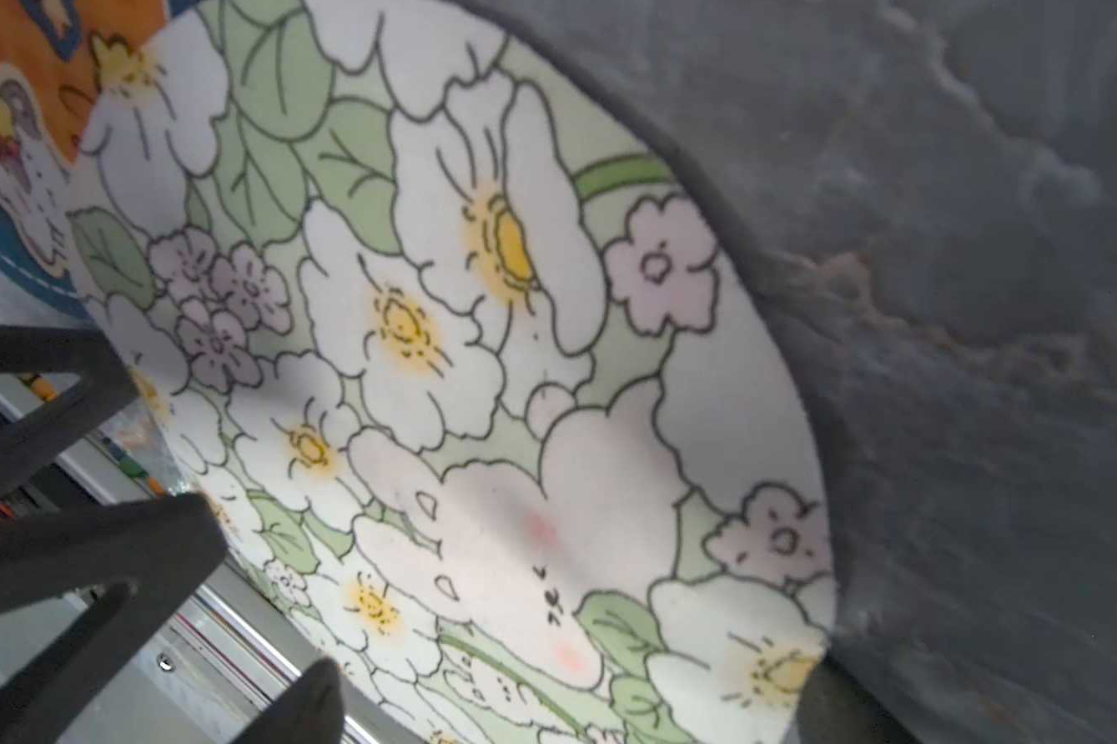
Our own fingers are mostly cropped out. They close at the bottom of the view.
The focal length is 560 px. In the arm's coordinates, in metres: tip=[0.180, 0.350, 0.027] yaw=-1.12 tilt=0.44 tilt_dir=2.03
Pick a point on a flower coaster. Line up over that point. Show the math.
Flower coaster: pixel (457, 375)
Spot straight below the gripper: (600, 630)
Gap right in the picture: about -0.028 m
Gap up in the picture: about 0.046 m
Picture right, in the arm's axes = (cos(yaw), sin(yaw)) = (cos(-1.12), sin(-1.12)) = (0.436, -0.900)
Picture up, in the arm's axes = (-sin(yaw), cos(yaw)) = (0.900, 0.436)
Move = gap right * picture right + gap up * picture up = -0.028 * (0.436, -0.900) + 0.046 * (0.900, 0.436) = (0.029, 0.045) m
Goal = tip + move = (0.180, 0.350) + (0.029, 0.045) = (0.209, 0.395) m
Distance to move = sqrt(0.029^2 + 0.045^2) = 0.054 m
Lined up before the move (within 0.02 m)? 0.054 >= 0.02, so no
